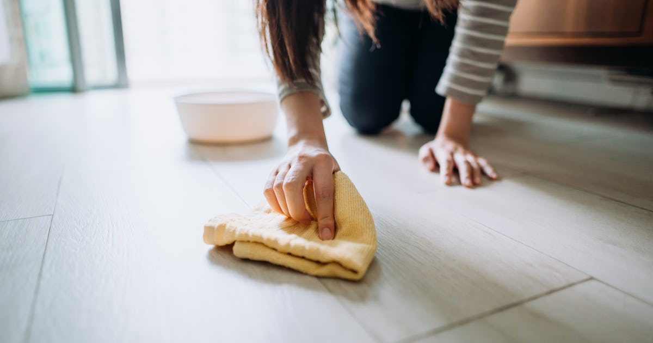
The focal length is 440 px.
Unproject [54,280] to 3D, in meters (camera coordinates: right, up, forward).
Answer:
(-0.29, -0.12, 0.47)

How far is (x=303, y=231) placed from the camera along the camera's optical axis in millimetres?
547

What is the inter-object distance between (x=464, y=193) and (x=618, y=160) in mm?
501

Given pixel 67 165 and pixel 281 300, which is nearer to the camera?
pixel 281 300

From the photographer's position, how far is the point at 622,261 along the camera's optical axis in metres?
0.53

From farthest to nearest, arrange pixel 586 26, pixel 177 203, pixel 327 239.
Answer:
pixel 586 26
pixel 177 203
pixel 327 239

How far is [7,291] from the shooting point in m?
0.45

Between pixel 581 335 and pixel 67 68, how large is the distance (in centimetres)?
237

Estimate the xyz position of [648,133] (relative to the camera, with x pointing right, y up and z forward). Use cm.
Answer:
(97, 12, 133)

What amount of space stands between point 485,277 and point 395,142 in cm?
71

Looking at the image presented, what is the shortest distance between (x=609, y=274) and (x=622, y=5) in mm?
1153

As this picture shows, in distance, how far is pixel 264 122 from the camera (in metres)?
1.14

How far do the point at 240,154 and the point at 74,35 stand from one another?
58.5 inches

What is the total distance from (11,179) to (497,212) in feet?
2.78

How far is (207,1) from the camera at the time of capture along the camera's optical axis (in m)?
3.19

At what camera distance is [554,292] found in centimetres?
46

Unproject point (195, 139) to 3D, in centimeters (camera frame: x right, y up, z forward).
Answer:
(-33, 8, 113)

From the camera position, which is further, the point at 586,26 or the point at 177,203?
the point at 586,26

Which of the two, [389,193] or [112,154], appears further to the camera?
[112,154]

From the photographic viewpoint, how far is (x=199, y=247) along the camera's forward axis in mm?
545

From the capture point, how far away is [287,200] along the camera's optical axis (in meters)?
0.54

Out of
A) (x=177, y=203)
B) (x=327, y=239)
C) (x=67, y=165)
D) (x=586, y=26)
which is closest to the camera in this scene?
(x=327, y=239)

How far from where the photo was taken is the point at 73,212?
66 centimetres
